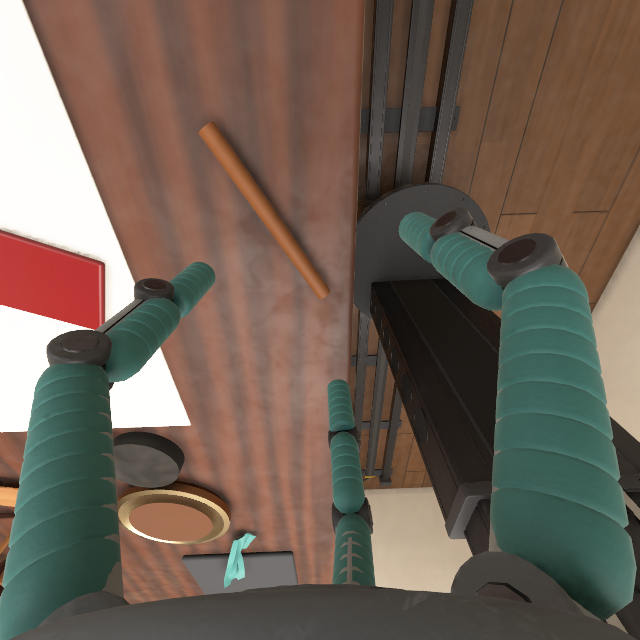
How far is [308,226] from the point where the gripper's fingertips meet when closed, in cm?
14.1

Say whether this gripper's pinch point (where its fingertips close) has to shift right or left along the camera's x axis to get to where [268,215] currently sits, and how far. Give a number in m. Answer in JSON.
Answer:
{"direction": "left", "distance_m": 0.046}

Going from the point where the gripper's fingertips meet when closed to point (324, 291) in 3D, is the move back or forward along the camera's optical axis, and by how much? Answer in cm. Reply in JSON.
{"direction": "forward", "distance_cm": 13.2}

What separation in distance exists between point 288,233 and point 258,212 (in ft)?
0.108

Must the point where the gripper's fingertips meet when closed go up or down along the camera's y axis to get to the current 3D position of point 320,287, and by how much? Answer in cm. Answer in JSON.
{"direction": "up", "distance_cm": 2.7}

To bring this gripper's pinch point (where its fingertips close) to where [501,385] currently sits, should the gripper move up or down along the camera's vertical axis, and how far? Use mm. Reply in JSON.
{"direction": "down", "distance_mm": 20}

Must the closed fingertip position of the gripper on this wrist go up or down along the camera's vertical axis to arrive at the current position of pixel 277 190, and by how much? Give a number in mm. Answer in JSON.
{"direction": "up", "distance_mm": 113}

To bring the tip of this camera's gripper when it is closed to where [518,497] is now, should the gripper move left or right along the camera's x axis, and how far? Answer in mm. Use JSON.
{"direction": "right", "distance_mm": 30}

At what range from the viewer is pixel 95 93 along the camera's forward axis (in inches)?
8.76

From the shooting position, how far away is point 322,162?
0.822 ft

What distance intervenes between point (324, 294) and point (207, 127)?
175mm

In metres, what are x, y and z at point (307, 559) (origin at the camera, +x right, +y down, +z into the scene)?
(-0.031, 0.588, 0.688)

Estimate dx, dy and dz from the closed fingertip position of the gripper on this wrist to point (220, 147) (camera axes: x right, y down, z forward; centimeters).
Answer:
(-8.0, -13.4, 6.3)

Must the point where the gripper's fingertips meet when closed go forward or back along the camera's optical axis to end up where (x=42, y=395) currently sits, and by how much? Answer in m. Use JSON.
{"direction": "back", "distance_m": 0.098}

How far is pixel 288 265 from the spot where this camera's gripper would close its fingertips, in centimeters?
14.5

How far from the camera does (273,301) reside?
1.053ft

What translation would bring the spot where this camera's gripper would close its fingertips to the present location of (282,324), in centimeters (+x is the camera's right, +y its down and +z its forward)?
(-4.4, 1.3, 17.0)

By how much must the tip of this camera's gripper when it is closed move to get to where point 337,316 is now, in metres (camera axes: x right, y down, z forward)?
(0.022, 0.003, 0.166)

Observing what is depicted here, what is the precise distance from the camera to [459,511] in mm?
342
